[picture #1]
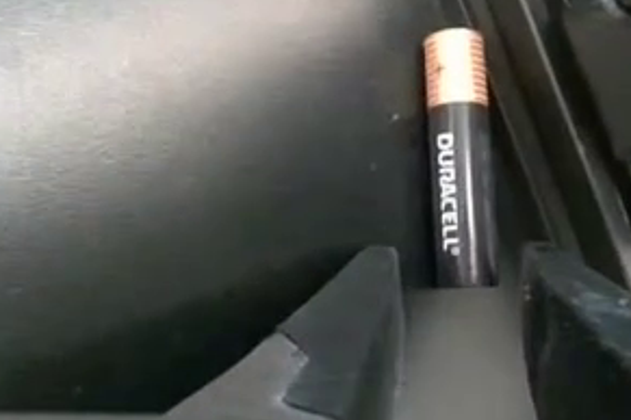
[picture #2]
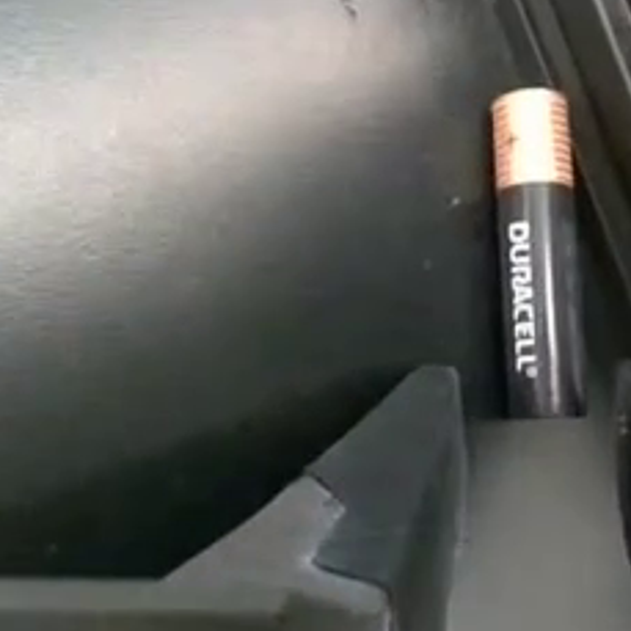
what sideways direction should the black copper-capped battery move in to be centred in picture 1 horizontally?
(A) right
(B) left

(B)

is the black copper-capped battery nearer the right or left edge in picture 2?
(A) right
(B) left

(A)

